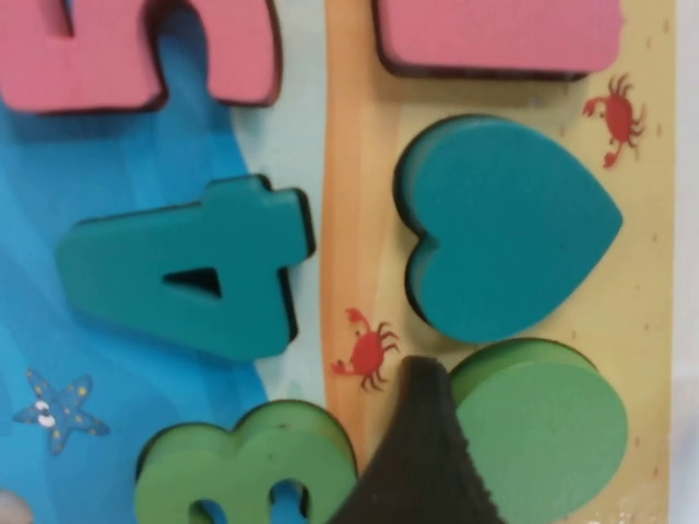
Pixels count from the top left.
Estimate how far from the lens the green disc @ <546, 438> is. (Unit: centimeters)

12.3cm.

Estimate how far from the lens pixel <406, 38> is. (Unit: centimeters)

9.9cm.

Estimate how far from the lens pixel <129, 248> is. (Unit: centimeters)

10.5cm.

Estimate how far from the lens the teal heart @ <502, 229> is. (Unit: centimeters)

10.9cm.

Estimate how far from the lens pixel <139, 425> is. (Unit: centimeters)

12.2cm.

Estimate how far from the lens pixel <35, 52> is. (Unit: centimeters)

9.6cm.

